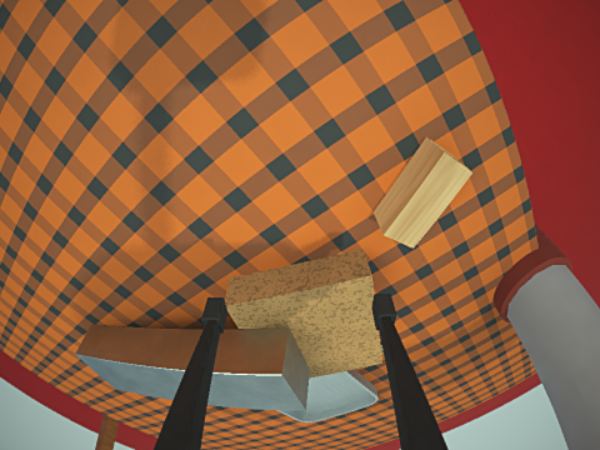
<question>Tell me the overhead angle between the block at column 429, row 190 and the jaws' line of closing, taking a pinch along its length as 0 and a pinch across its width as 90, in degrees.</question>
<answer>61</answer>
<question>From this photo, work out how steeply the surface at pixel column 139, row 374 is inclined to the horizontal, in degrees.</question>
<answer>9</answer>
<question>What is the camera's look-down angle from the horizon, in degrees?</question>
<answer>56</answer>
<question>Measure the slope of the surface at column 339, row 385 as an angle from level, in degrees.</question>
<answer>0</answer>
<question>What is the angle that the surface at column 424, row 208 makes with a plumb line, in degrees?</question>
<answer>90</answer>
